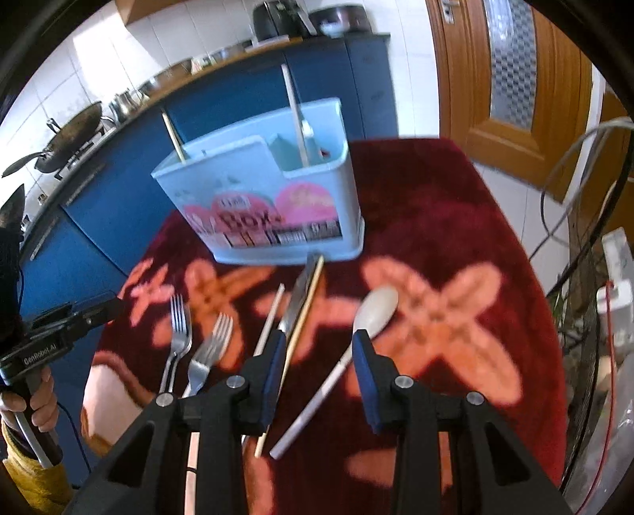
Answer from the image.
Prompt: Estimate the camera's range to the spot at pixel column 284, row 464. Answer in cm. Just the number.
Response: 14

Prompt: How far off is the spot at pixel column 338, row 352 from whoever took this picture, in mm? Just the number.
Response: 184

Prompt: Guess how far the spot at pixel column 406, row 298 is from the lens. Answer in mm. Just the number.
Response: 202

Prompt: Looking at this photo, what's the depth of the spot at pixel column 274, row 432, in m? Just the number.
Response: 0.15

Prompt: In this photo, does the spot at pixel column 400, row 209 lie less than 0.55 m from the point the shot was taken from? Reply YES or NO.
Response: YES

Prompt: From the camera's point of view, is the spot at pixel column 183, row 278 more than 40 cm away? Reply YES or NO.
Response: NO

